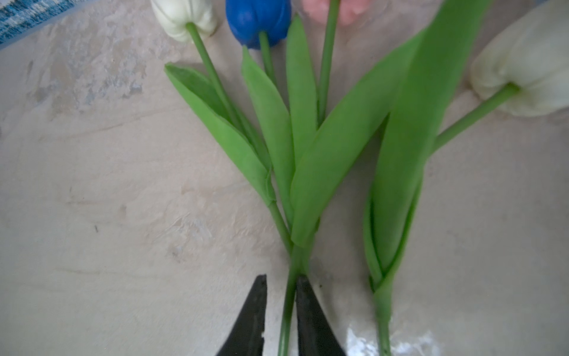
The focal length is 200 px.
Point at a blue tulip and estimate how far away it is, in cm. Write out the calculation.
Location: (253, 16)
Opposite edges: (228, 24), (289, 24)
Size in pixels = 289 - 228 = 61 px
True size: about 3.2 cm
Depth = focal length * true size / size in pixels = 200 * 3.2 / 61 = 10.5 cm
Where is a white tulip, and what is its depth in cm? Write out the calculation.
Location: (174, 12)
Opposite edges: (158, 20), (216, 20)
Size in pixels = 216 - 158 = 58 px
True size: about 3.1 cm
Depth = focal length * true size / size in pixels = 200 * 3.1 / 58 = 10.7 cm
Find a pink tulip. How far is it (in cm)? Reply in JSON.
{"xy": [319, 16], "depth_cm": 11.5}
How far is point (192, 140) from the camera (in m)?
0.13
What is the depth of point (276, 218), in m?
0.11
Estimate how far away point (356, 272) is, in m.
0.10
